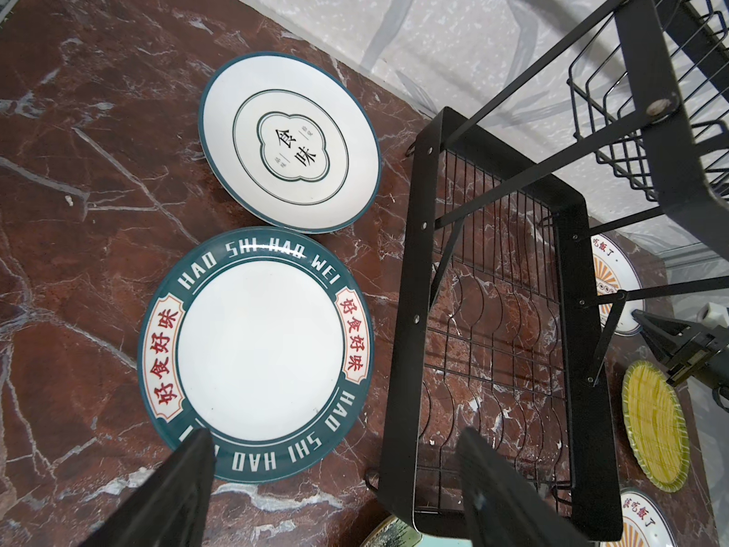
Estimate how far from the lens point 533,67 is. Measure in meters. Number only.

0.265

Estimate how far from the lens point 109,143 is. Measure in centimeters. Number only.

25.1

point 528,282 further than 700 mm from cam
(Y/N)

N

